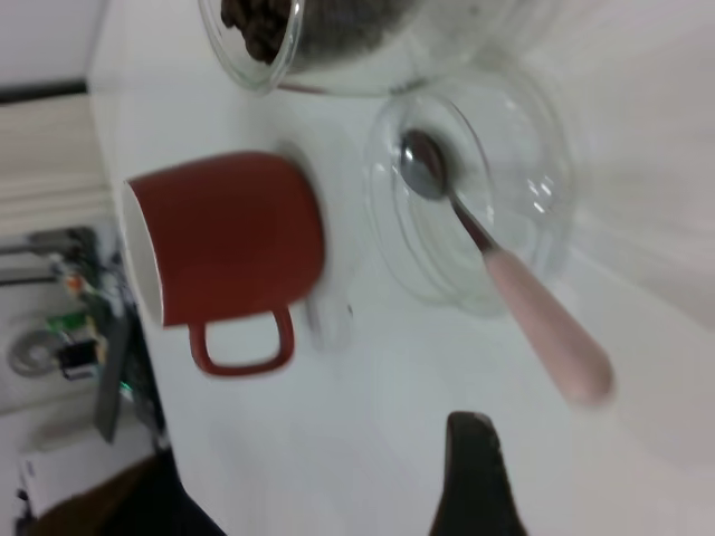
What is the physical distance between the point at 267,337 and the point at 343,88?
227 millimetres

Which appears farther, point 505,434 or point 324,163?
point 324,163

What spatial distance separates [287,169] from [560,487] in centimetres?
20.3

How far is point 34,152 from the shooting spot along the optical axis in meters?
0.879

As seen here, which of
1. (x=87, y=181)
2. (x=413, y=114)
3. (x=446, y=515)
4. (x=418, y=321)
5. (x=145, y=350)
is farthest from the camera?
(x=145, y=350)

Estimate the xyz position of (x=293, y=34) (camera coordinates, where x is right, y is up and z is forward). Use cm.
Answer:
(-1.4, 5.6, 15.9)

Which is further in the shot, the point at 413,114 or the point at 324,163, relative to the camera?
the point at 324,163

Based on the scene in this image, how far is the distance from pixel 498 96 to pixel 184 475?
821 millimetres

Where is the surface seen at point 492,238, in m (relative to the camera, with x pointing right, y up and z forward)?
(0.049, 0.012, 0.235)

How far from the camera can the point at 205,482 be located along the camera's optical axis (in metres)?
0.805

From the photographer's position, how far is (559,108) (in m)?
0.197

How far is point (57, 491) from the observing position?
2763 mm

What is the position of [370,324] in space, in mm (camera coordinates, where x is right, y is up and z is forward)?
(9, -25, 335)

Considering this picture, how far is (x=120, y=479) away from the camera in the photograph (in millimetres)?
2390

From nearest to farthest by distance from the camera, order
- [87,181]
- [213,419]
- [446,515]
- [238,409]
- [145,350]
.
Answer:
[446,515] → [238,409] → [213,419] → [87,181] → [145,350]

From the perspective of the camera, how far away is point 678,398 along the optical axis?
0.189m

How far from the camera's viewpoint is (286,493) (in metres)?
0.529

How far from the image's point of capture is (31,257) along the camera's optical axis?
2.103m

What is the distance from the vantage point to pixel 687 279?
176 mm

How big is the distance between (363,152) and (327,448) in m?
0.208

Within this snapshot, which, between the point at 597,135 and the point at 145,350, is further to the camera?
the point at 145,350

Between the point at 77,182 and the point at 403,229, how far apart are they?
0.737m

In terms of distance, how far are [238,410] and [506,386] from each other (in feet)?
1.269
